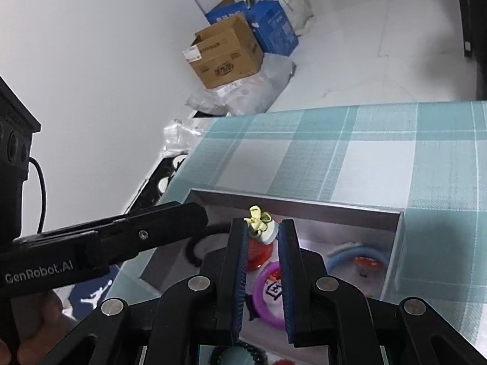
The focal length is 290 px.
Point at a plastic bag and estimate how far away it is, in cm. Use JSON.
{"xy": [250, 95], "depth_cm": 108.5}
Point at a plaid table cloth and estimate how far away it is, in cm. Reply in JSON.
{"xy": [471, 172], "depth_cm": 19.4}
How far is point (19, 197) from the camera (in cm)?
13.4
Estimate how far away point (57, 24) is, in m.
0.727
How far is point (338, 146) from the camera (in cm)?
29.0
